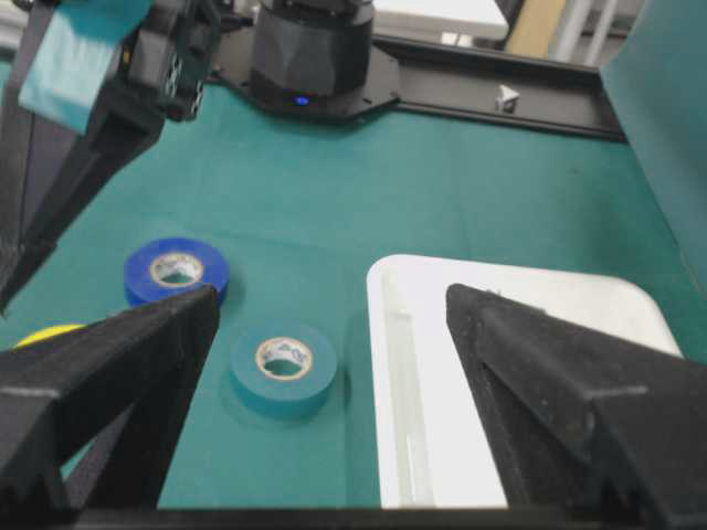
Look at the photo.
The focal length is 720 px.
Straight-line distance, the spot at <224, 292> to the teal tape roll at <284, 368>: 7.8 cm.
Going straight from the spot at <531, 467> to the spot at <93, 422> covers 7.0 cm.
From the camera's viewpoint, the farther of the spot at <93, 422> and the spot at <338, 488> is the spot at <338, 488>.
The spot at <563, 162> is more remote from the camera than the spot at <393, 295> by 21.4 cm.
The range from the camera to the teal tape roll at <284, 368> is 47.8 cm.
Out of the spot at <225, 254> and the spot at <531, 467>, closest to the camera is the spot at <531, 467>.
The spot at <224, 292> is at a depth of 51.6 cm.
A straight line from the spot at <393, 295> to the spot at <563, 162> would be 31.4 cm long.
